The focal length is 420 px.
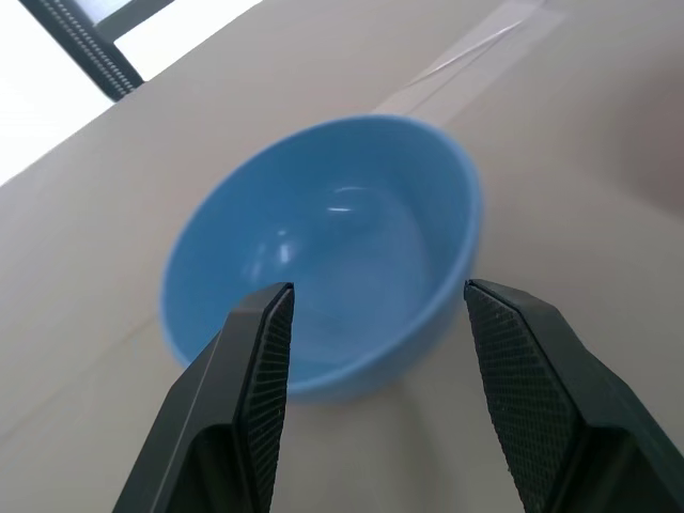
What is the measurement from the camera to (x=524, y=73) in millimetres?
273

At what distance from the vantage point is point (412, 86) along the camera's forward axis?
1.051 feet

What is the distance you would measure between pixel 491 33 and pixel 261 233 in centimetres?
24.4

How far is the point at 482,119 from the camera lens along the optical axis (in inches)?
10.28

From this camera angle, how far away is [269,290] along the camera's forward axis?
94mm

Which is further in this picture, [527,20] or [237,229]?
[527,20]

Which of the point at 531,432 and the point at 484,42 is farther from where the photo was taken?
the point at 484,42

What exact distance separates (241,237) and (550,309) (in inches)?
6.73

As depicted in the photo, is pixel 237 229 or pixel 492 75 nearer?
pixel 237 229

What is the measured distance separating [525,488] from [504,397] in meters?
0.016

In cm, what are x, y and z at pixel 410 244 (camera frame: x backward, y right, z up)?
(-19.2, 3.1, 0.6)

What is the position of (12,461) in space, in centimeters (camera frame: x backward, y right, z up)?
(-25.1, -20.0, -12.3)

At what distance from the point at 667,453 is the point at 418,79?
0.313 m

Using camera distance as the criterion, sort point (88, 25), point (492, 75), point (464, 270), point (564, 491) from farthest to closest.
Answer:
point (88, 25), point (492, 75), point (464, 270), point (564, 491)

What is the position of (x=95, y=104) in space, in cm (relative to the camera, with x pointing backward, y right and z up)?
(-74.7, -44.4, 27.8)

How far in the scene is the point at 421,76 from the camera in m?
0.323

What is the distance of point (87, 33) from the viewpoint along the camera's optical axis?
70.0 centimetres

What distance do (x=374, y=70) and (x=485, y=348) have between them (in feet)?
1.064

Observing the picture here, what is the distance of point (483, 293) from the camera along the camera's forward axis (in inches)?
3.63

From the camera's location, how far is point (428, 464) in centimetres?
13.7

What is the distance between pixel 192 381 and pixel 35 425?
0.273m

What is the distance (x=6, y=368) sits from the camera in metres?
0.321

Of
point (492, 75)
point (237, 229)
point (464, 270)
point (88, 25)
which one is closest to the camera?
point (464, 270)
